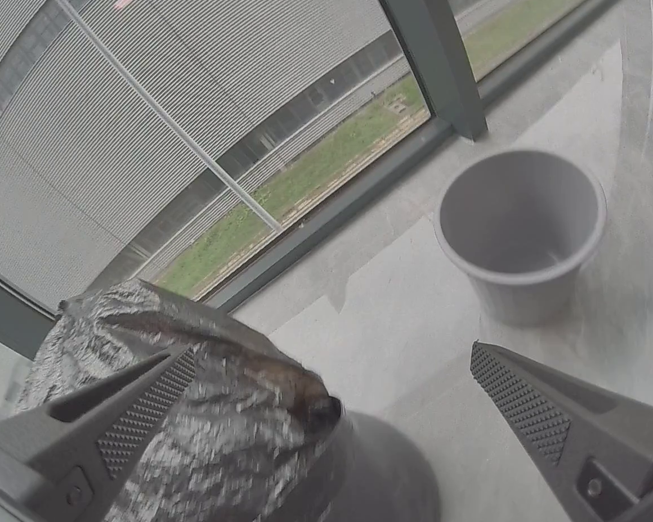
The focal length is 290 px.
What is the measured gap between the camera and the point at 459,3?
0.603 meters

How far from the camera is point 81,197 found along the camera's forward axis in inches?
23.64

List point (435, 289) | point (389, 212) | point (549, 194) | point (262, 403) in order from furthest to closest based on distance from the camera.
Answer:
point (389, 212) > point (435, 289) > point (549, 194) > point (262, 403)

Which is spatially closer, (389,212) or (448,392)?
(448,392)

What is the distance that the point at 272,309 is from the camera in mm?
827

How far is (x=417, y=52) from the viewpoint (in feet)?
1.994

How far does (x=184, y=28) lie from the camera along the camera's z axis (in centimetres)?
45.9

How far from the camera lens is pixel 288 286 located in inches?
33.04

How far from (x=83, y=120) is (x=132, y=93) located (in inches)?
5.46

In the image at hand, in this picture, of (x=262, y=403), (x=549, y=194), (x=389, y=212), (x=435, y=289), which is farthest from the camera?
(x=389, y=212)

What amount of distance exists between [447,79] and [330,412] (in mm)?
746

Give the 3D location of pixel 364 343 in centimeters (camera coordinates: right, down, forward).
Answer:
(8.0, 17.8, 62.7)

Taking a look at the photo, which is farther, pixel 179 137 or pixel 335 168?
pixel 335 168

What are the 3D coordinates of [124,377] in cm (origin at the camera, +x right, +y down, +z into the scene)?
(-5.1, 3.2, 6.6)

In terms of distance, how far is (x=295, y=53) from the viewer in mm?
572

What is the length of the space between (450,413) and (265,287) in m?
0.606

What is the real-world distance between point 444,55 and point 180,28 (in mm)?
604

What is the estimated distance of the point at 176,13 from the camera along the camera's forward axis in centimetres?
43.2

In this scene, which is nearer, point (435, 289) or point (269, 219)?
point (435, 289)

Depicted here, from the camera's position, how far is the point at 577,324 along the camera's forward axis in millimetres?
409

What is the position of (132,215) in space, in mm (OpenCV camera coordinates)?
(-516, -102, 685)

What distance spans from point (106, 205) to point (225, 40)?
511mm

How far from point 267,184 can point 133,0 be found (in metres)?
0.557
